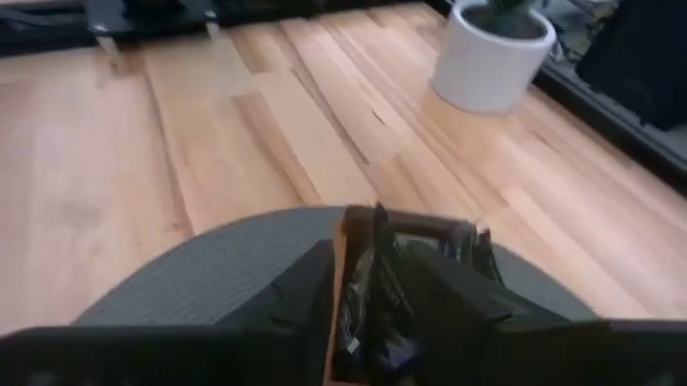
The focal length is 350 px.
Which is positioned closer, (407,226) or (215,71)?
(407,226)

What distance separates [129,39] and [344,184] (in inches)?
11.38

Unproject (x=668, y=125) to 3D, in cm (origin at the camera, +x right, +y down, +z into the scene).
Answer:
(159.8, -34.1, 169.1)

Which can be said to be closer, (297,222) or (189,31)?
(297,222)

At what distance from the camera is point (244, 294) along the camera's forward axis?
21.2 centimetres

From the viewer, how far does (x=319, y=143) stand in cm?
30.3

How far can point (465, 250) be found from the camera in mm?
168

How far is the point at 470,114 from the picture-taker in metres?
0.349

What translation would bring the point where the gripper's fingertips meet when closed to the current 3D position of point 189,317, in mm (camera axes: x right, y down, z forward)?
(-98, 52, 90)

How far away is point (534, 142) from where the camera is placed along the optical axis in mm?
332

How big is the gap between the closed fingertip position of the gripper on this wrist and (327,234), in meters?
0.136

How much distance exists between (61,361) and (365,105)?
0.328m

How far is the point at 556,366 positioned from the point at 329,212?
0.214m

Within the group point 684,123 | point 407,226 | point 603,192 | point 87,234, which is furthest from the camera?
point 684,123

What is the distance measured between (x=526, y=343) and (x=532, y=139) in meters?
0.332

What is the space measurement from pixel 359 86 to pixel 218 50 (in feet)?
0.522

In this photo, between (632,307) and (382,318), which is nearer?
(382,318)

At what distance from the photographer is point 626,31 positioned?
1.713 metres

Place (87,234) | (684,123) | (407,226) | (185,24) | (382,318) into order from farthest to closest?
(684,123)
(185,24)
(87,234)
(407,226)
(382,318)

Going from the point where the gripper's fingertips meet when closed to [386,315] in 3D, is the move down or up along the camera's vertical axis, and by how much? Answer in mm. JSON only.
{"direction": "down", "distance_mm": 31}

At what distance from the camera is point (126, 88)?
1.063ft

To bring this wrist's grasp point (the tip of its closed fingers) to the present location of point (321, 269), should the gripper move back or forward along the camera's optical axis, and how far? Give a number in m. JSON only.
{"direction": "back", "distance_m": 0.028}

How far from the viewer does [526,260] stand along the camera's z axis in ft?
0.803

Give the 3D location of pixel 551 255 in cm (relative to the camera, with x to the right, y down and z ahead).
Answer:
(15.3, 4.4, 25.2)

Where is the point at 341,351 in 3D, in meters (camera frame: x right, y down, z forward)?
(0.000, 0.065, 0.146)

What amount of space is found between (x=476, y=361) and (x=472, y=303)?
0.011 meters

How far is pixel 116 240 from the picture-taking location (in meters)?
0.227
